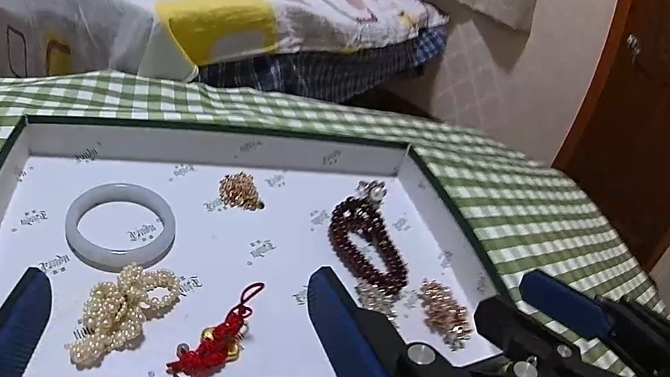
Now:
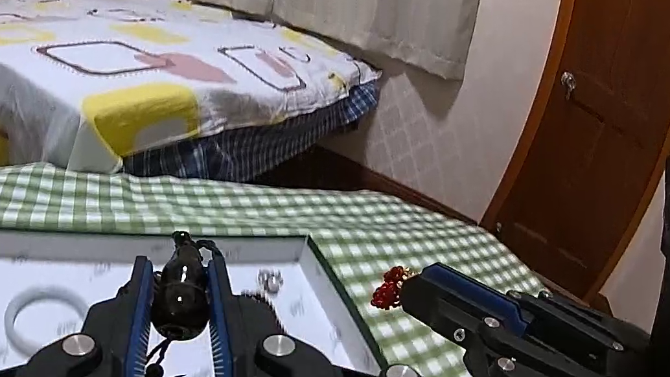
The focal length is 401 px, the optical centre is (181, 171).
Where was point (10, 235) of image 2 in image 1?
[75, 127]
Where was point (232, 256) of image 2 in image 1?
[329, 162]
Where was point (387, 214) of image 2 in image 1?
[473, 145]
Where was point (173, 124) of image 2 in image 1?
[250, 37]
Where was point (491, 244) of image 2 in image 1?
[572, 190]
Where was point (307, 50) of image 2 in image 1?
out of view
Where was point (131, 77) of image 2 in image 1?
out of view
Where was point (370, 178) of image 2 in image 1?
hidden
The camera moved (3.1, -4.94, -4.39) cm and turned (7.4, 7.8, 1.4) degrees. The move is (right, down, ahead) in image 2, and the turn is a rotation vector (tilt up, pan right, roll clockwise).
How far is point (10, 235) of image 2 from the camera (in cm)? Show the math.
In image 1: (75, 127)
Lens distortion: too large to triangulate
Depth by eye ≈ 32.6 cm
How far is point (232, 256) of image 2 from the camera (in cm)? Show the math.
In image 1: (329, 162)
Lens distortion: too large to triangulate
Depth by eye ≈ 37.7 cm
